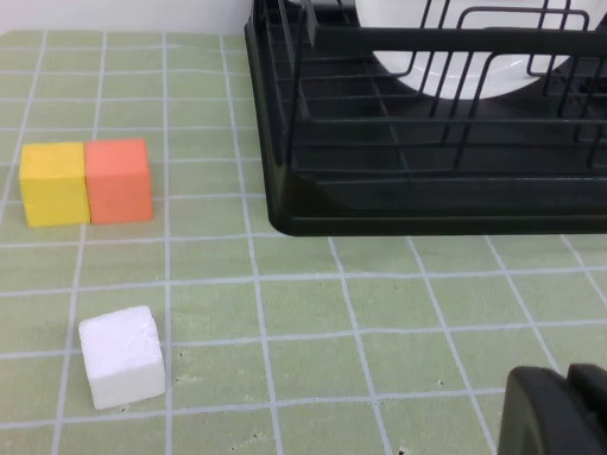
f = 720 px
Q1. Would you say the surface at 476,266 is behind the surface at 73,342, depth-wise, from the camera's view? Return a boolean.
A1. true

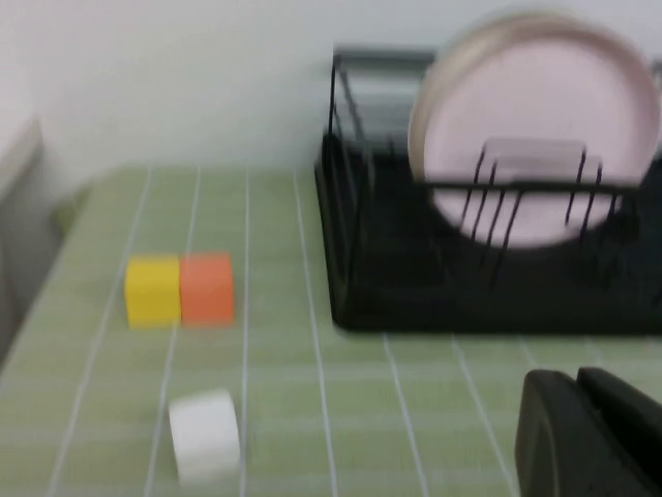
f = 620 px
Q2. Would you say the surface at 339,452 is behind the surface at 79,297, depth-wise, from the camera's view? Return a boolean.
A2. false

